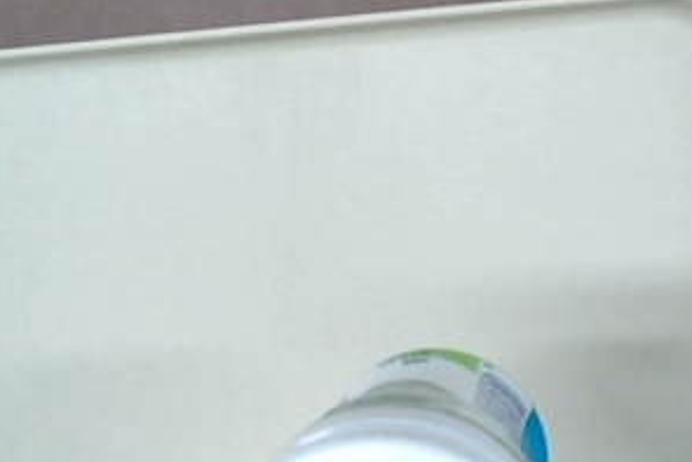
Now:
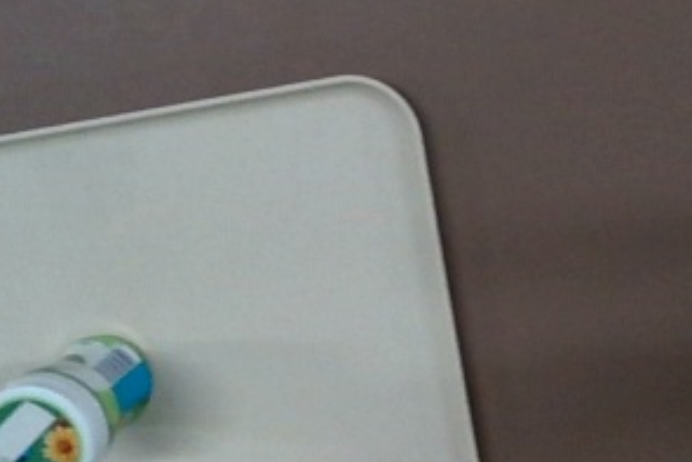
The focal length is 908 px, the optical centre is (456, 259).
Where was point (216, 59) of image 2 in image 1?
out of view
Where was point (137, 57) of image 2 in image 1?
out of view
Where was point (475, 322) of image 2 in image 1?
out of view
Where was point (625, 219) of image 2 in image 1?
out of view
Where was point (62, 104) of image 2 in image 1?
out of view
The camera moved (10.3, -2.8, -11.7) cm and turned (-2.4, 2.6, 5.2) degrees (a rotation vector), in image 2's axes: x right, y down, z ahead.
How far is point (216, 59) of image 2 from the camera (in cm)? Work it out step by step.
Match in image 1: out of view, so can't triangulate
Depth by eye ≈ 44.1 cm
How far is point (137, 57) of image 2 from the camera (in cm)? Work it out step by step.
Match in image 1: out of view, so can't triangulate
Depth by eye ≈ 44.2 cm
